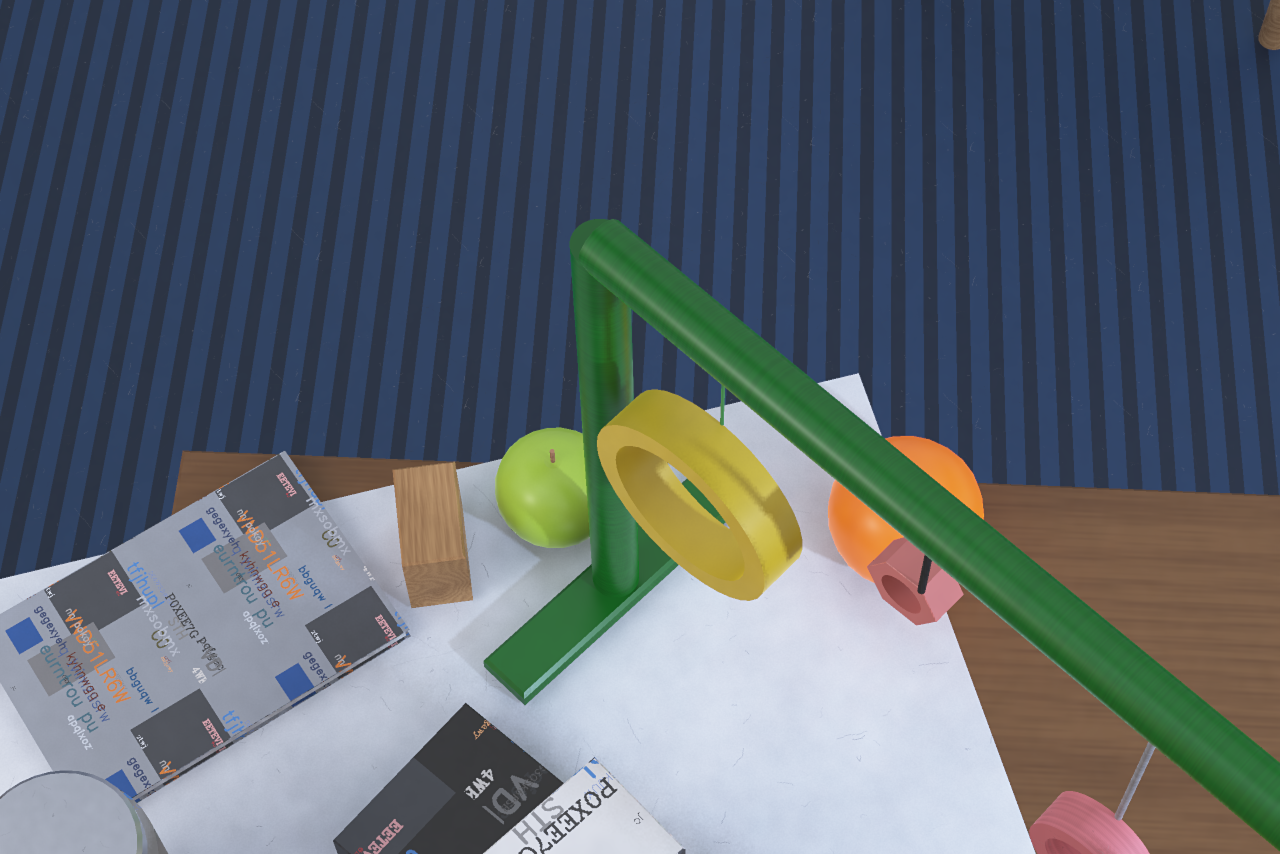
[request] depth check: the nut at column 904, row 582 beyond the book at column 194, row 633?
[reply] no
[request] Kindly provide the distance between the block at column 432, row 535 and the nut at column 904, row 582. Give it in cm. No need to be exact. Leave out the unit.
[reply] 32
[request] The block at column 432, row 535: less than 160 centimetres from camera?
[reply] yes
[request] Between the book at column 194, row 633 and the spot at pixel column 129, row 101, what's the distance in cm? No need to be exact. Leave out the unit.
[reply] 126
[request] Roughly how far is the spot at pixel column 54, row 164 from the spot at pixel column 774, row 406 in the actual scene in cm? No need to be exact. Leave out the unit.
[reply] 157
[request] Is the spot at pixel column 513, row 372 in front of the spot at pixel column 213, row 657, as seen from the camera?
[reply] no
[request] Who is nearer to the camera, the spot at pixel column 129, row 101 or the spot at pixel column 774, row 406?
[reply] spot at pixel column 774, row 406
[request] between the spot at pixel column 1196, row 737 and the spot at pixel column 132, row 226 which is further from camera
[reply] spot at pixel column 132, row 226
